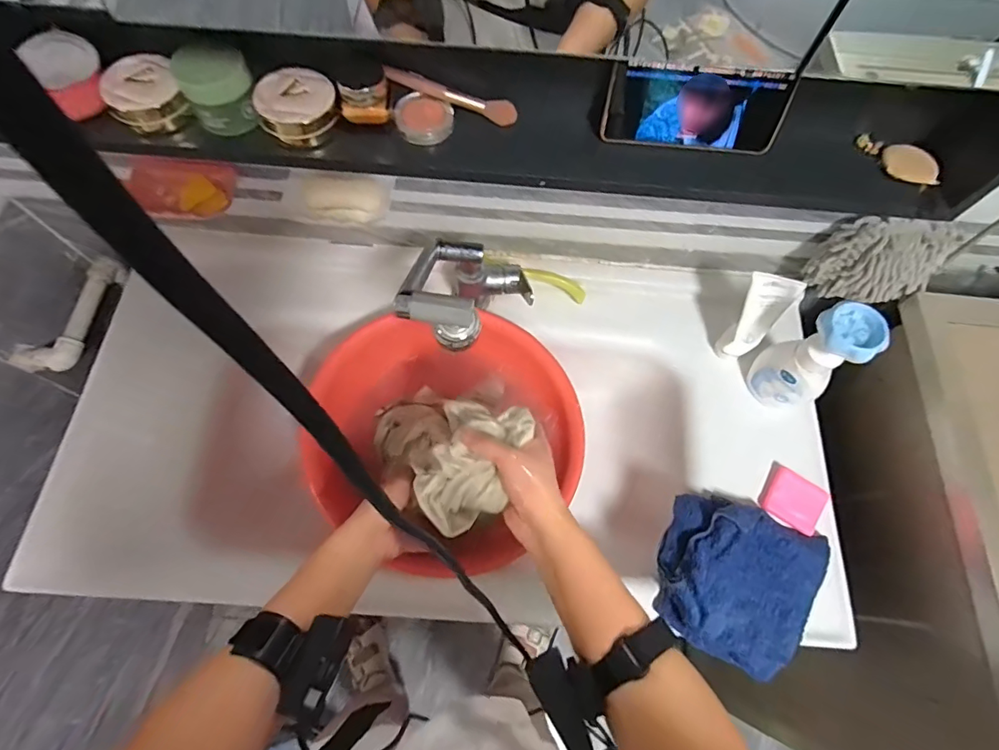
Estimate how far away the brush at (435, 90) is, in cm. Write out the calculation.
Edge pixels: (383, 66), (516, 121)
Actual size across the line of sight: about 14.0 cm
Size in the image = sqrt((516 - 383)^2 + (121 - 66)^2) = 144 px
Focal length: about 490 px
Depth = focal length * actual size / size in the image = 490 * 14.0 / 144 = 47.6 cm
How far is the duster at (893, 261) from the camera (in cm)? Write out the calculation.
Edge pixels: (801, 273), (966, 232)
Actual size across the line of sight: about 22.1 cm
Size in the image = sqrt((966 - 801)^2 + (273 - 232)^2) = 170 px
Depth = focal length * actual size / size in the image = 490 * 22.1 / 170 = 63.7 cm
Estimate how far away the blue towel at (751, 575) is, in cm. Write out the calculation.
Edge pixels: (657, 553), (810, 612)
Actual size across the line of sight: about 20.1 cm
Size in the image = sqrt((810 - 657)^2 + (612 - 553)^2) = 164 px
Depth = focal length * actual size / size in the image = 490 * 20.1 / 164 = 60.1 cm
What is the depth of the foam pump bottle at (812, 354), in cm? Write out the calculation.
Edge pixels: (754, 397), (882, 314)
Actual size across the line of sight: about 19.5 cm
Size in the image = sqrt((882 - 754)^2 + (397 - 314)^2) = 153 px
Depth = focal length * actual size / size in the image = 490 * 19.5 / 153 = 62.5 cm
